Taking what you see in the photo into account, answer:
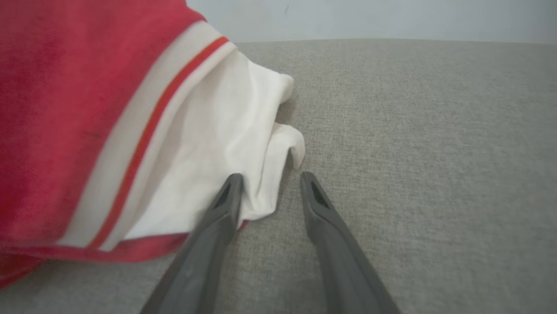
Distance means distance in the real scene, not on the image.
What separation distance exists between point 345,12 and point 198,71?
0.394 metres

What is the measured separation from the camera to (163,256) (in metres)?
0.093

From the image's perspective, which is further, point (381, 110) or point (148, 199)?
point (381, 110)

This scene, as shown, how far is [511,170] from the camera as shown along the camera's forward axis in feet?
0.322

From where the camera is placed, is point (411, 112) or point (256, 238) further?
point (411, 112)

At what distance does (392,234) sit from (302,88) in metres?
0.123

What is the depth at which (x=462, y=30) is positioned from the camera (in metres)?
0.343

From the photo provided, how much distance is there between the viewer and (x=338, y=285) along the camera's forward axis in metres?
0.061

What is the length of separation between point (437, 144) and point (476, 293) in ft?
0.244

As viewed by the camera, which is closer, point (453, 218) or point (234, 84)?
point (453, 218)

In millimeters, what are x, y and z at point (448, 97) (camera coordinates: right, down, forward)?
(114, -51, 139)

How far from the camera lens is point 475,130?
11.8cm

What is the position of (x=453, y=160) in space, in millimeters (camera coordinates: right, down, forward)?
(89, -7, 106)

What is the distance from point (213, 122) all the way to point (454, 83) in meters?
0.170

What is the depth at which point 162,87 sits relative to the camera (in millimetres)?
85

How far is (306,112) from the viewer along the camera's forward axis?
0.144 m

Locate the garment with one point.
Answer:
(86, 109)

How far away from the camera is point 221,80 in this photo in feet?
0.366
